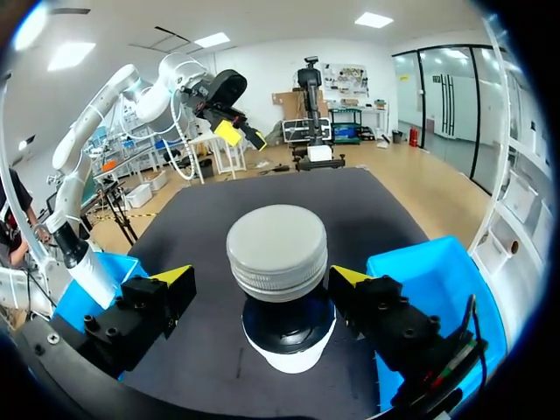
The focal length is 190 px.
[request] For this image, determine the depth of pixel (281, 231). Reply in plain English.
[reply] The range from the camera to pixel (281, 231) is 3 inches.
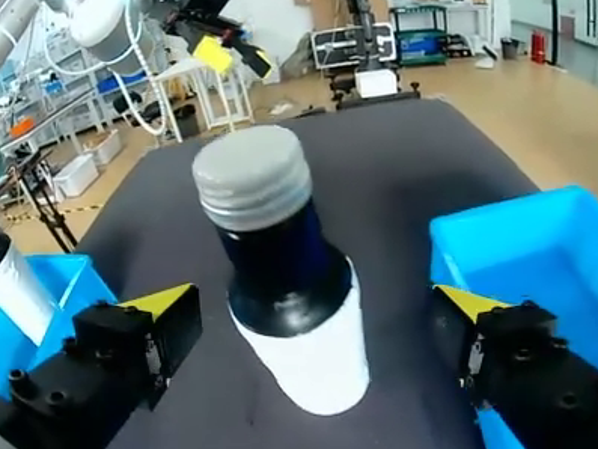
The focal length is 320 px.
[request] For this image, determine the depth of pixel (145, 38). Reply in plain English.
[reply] The range from the camera to pixel (145, 38) is 17 inches.
